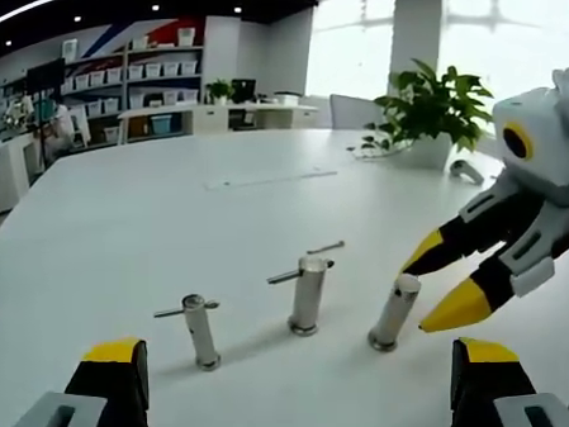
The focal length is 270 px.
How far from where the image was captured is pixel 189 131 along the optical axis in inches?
110.54

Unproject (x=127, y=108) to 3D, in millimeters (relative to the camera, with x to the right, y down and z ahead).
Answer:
(-2832, -1922, 3978)

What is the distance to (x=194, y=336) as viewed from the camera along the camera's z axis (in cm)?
14.6

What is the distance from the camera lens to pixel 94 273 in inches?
9.31

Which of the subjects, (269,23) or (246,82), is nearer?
(246,82)

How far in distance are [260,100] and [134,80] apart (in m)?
2.445

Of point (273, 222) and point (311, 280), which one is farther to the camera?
point (273, 222)

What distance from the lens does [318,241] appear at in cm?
32.9

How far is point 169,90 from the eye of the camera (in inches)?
168.01

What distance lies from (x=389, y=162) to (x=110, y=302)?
78.1cm

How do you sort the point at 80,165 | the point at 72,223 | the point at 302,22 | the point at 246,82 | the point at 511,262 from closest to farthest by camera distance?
1. the point at 511,262
2. the point at 72,223
3. the point at 80,165
4. the point at 246,82
5. the point at 302,22

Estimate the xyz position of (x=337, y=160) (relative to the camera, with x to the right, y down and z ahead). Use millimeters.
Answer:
(146, -147, 719)

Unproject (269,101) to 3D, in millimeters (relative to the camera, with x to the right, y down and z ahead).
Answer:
(-224, -1606, 3630)

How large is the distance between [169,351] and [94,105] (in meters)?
5.259

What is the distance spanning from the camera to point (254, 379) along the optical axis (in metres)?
0.158

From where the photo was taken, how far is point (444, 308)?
140 millimetres

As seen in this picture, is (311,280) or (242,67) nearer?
(311,280)

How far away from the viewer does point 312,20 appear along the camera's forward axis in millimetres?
3702

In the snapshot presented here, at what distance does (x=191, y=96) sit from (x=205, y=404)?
5.175 m

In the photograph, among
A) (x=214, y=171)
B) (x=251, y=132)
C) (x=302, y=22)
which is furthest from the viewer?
(x=302, y=22)

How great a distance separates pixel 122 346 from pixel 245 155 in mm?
657

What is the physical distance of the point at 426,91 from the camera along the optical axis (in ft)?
2.397

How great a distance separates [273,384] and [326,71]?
4278 mm
